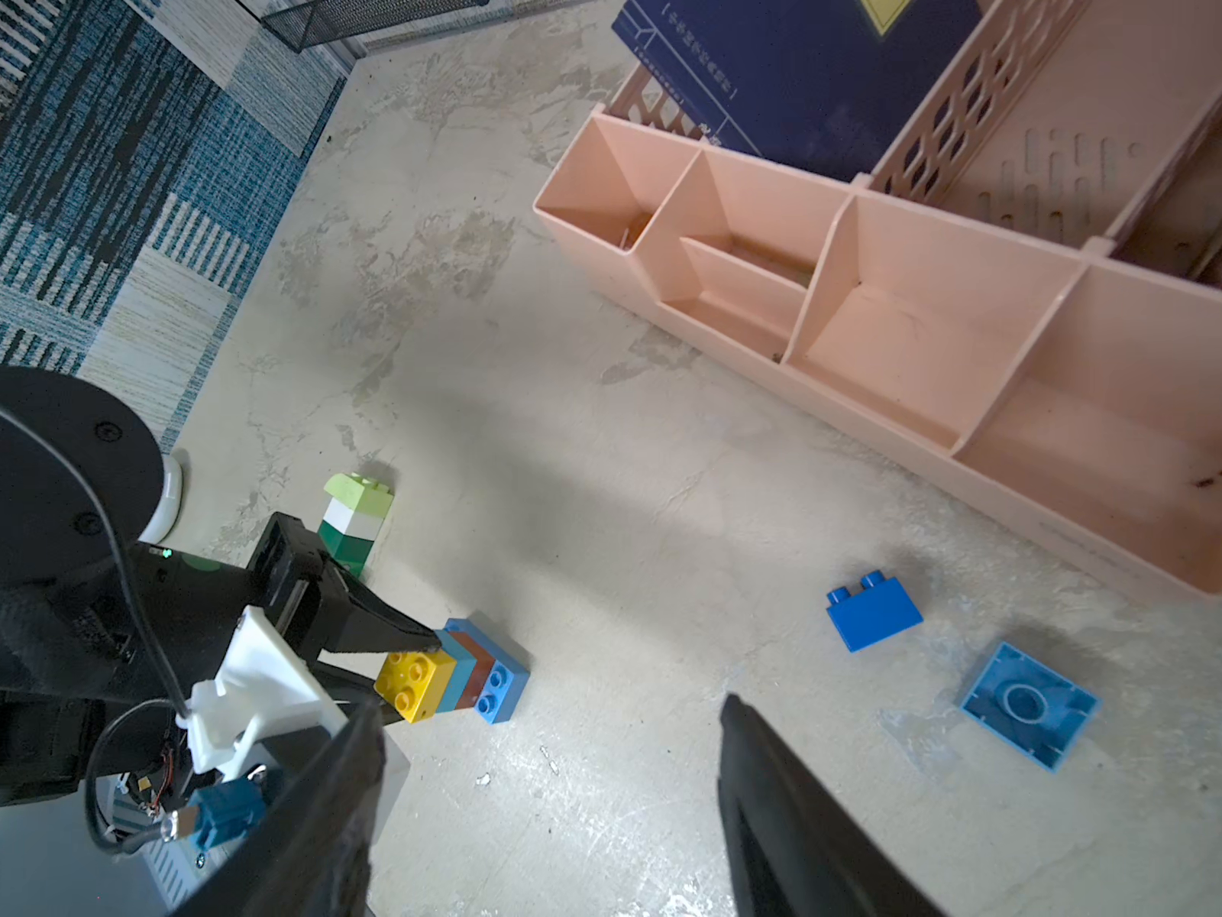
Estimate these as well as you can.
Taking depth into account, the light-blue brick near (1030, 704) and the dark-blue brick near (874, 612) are 5.9 cm apart.
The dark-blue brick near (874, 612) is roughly 3.3 cm across.
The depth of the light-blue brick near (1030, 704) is 20.2 cm.
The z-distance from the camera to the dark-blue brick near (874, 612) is 22.6 cm.
